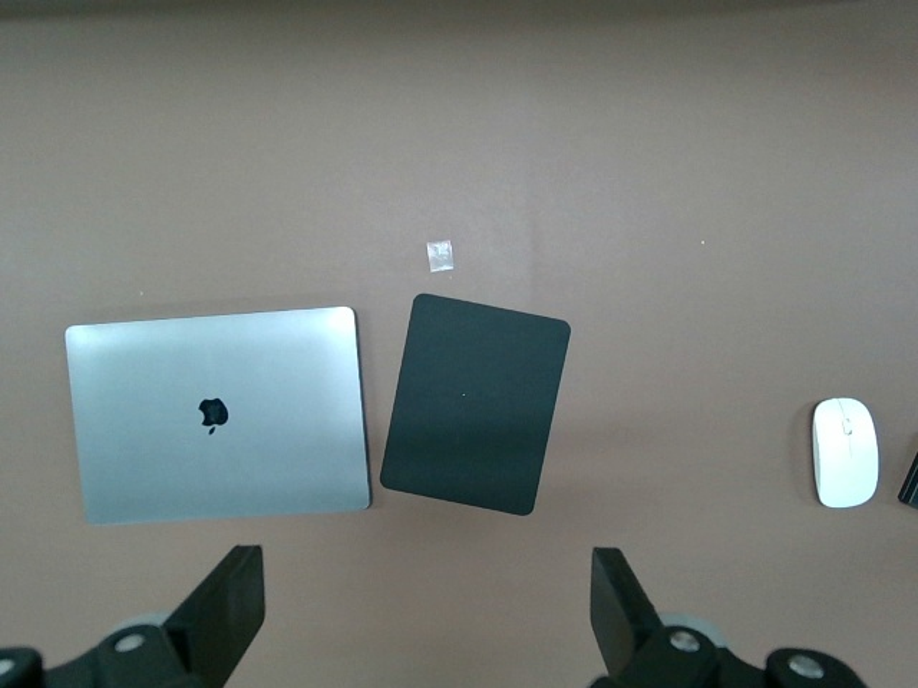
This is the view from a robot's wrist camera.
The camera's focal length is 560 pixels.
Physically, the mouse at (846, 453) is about 4 in in length.
